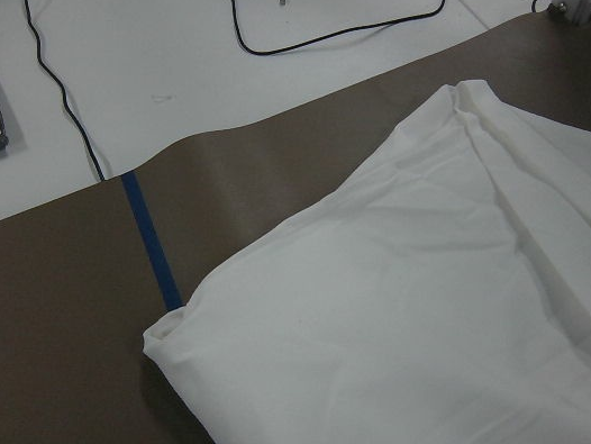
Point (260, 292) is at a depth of 0.315 meters.
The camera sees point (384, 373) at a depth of 0.292 meters.
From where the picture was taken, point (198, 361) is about 0.275 meters away.
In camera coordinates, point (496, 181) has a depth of 0.353 meters.
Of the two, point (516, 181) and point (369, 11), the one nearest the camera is point (516, 181).
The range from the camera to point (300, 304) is 0.315 meters.
